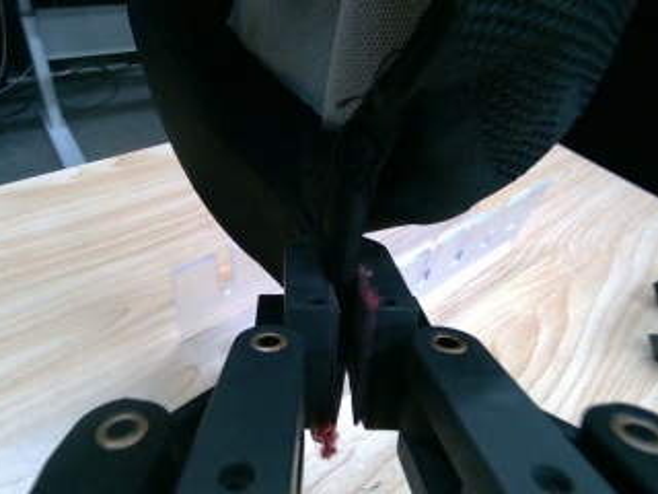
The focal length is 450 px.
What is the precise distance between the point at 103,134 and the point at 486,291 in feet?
5.04

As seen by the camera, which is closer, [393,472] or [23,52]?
[393,472]

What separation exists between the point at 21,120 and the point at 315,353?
1.80 m

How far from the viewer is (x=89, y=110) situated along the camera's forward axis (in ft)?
5.28

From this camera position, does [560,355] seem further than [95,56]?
No

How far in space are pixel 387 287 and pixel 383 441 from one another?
0.669 ft

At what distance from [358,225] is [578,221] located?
0.44 m

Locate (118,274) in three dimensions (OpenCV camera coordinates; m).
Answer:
(-0.153, 0.020, 0.310)

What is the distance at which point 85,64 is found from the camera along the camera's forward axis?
5.738ft

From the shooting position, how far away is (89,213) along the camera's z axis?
13.72 inches

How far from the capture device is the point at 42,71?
128.0 cm

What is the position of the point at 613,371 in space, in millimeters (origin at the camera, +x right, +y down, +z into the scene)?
(199, 87, 331)

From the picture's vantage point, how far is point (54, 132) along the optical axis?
138.6 centimetres

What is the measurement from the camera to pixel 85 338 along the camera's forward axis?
0.883ft

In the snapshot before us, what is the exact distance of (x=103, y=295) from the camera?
0.29 metres

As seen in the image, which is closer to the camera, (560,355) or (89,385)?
(89,385)

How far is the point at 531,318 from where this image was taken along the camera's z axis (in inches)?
13.89
